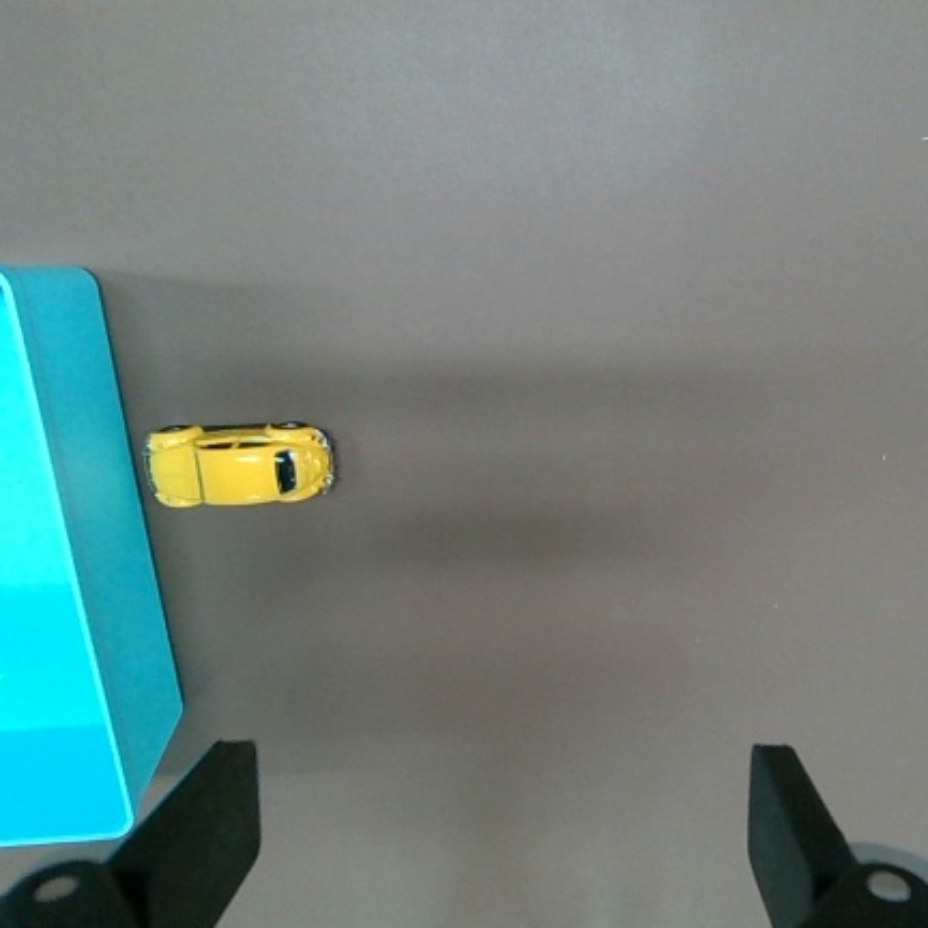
Determine whether the bin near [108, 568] is positioned to the right of the gripper in the frame. Answer yes or no.

No.

How far is the bin beyond where the jaws currently end, along the gripper axis? Roughly is fine.

30 centimeters.

to point at the yellow beetle car how must the gripper move in left right and up down
Roughly is fine.

Left: 18 centimeters / up: 2 centimeters.

